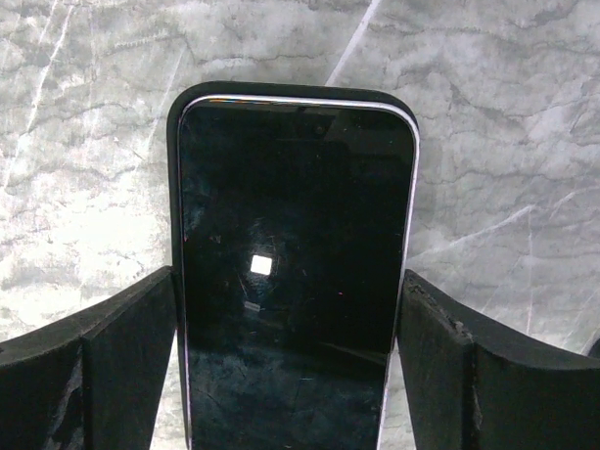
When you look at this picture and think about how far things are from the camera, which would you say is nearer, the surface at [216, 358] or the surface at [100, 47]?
surface at [100, 47]

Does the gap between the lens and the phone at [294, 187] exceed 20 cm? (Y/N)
N.

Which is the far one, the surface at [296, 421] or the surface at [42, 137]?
surface at [296, 421]

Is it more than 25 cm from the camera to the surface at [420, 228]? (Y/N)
N.

